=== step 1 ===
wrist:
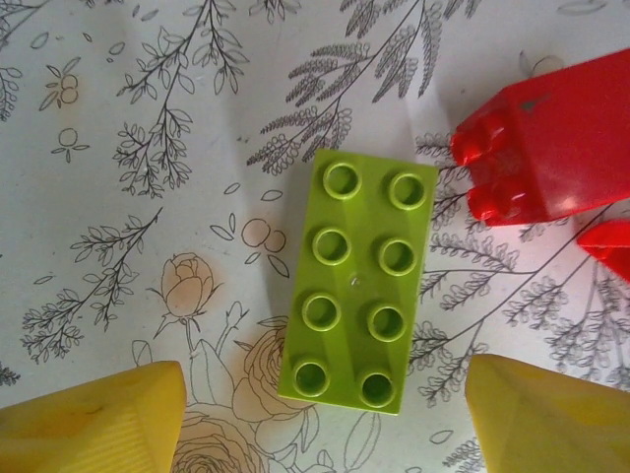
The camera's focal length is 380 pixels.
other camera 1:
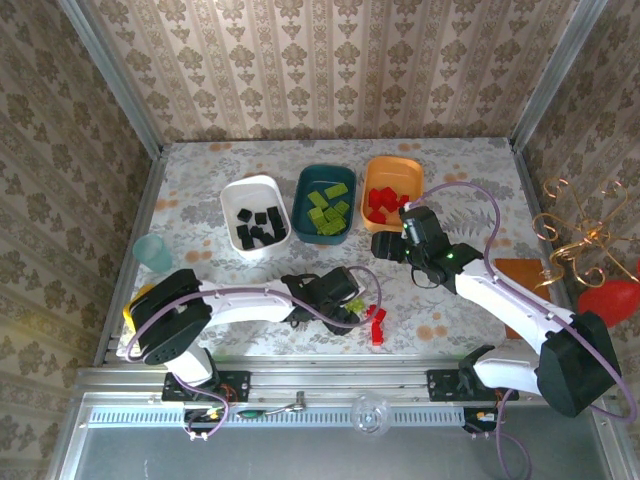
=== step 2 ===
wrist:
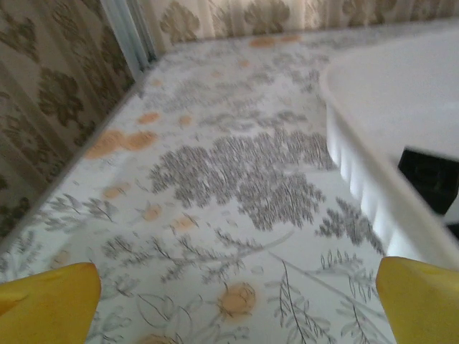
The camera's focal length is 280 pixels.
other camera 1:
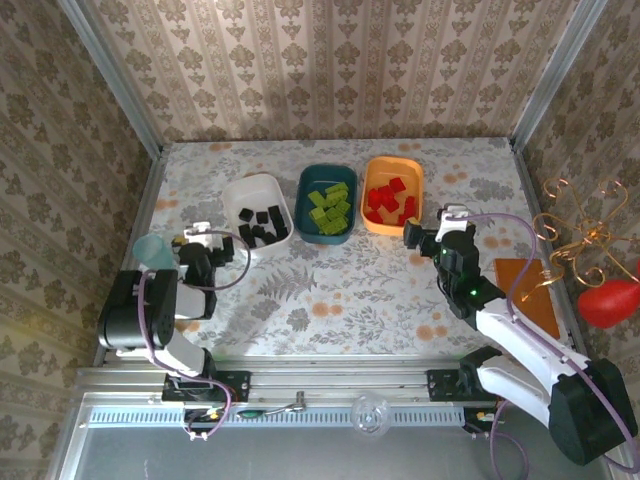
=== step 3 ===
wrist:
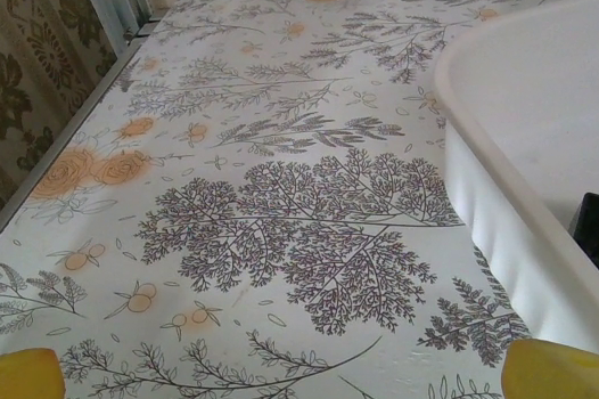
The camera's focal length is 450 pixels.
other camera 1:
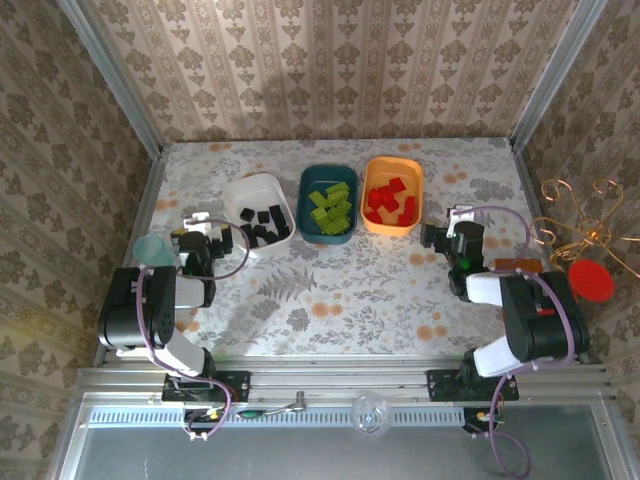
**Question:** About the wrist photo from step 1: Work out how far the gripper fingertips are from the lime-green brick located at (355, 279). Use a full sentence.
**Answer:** The lime-green brick located at (355, 279) lies roughly 2.5 cm from the fingertips.

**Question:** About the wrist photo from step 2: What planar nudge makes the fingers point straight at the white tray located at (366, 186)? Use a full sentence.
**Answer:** You point straight at the white tray located at (366, 186) after moving 6.5 cm right and 0.5 cm up.

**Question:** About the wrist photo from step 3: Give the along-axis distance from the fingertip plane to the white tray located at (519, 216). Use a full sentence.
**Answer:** Projected onto the approach axis, the distance from the fingertips to the white tray located at (519, 216) comes to 3.2 cm.

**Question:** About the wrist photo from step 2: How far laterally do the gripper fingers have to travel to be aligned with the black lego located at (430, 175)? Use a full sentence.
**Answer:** Measured sideways from the fingers, the position of the black lego located at (430, 175) is 11.4 cm right.

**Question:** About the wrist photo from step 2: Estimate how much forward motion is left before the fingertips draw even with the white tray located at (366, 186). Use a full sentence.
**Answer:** The remaining forward travel before the fingers are even with the white tray located at (366, 186) is 5.3 cm.

